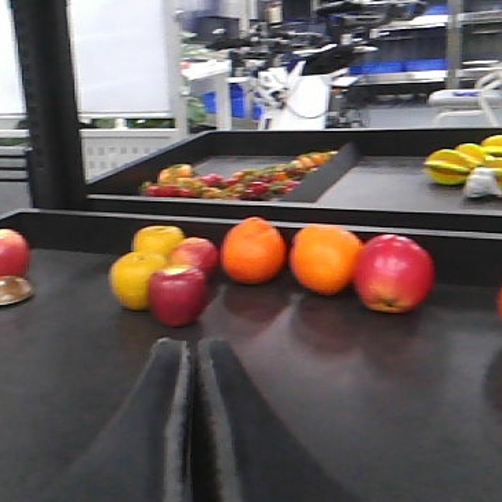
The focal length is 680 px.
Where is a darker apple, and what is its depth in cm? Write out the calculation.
Location: (196, 251)
Endpoints: (175, 247), (218, 261)
Apparent size = √((218 - 175)² + (261 - 247)²) = 45 px
Physical size ≈ 6.0 cm
Distance = focal length × physical size / apparent size = 680 × 6.0 / 45 = 90.7 cm
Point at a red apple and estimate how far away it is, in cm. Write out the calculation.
Location: (395, 269)
Endpoints: (393, 235), (393, 312)
Apparent size = 312 - 235 = 77 px
Physical size ≈ 8.7 cm
Distance = focal length × physical size / apparent size = 680 × 8.7 / 77 = 76.8 cm
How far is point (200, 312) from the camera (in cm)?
80.5
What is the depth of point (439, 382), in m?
0.703
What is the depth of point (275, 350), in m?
0.723
